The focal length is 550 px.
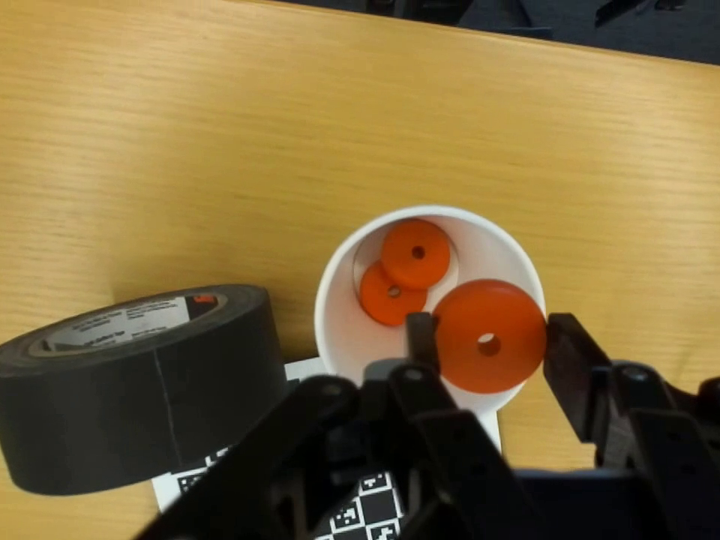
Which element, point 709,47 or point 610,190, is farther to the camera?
point 709,47

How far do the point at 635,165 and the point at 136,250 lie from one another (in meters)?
0.28

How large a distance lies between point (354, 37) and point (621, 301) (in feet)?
0.70

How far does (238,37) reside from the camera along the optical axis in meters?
0.29

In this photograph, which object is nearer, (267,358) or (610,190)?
(267,358)

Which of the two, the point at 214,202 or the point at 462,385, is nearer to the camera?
the point at 462,385

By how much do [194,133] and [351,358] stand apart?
6.06 inches

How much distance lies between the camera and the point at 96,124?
0.990 ft

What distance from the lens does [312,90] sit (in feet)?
0.97

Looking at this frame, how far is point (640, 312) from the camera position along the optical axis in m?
0.32

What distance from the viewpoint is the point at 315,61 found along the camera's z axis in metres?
0.29

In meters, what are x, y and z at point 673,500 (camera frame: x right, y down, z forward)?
(0.045, 0.033, 0.077)

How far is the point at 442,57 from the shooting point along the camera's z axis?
293 mm

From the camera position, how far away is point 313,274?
0.31 metres

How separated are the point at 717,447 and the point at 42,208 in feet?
1.07

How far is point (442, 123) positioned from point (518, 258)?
4.77 inches

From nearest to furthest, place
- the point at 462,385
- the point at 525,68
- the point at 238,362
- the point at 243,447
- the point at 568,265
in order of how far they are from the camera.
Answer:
the point at 243,447
the point at 462,385
the point at 238,362
the point at 525,68
the point at 568,265

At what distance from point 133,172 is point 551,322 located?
0.24 m

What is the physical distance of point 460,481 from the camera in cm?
8.4

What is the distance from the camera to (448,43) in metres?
0.29

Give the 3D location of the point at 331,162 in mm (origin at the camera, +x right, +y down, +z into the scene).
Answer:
(-16, -59, 303)

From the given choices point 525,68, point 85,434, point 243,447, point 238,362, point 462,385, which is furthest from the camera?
point 525,68

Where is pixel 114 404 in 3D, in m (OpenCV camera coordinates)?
(-0.088, 0.048, 0.203)
